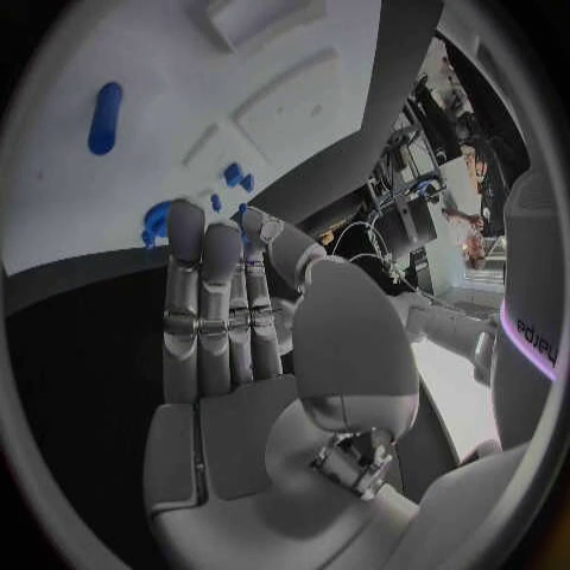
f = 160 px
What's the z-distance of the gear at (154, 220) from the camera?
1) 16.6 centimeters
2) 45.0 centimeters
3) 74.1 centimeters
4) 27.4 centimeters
1
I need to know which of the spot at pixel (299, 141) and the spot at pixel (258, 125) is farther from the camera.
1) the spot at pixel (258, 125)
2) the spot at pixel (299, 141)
2
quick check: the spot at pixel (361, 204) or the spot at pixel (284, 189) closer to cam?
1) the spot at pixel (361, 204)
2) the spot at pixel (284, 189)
2
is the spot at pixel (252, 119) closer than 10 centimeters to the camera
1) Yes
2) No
2
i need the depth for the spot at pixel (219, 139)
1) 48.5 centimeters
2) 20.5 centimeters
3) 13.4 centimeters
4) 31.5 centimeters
3
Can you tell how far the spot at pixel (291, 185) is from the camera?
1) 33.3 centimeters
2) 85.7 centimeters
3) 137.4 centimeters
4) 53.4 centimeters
1
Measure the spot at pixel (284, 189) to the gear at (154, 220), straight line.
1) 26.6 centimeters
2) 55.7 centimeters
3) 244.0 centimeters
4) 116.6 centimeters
1
